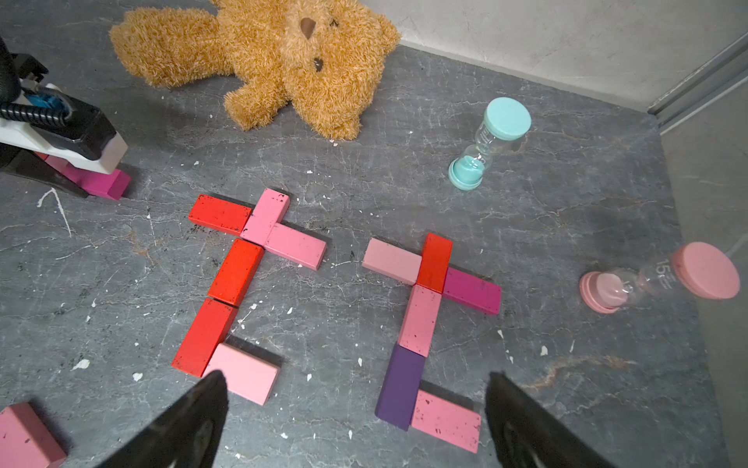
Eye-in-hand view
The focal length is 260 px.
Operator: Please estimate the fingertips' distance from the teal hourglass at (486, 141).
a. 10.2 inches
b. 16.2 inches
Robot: a
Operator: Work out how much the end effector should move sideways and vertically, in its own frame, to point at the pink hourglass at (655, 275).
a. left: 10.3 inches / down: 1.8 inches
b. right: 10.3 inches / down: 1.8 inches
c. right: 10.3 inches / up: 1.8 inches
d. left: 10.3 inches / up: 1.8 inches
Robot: b
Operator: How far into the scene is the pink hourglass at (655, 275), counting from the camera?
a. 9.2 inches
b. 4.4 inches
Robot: a
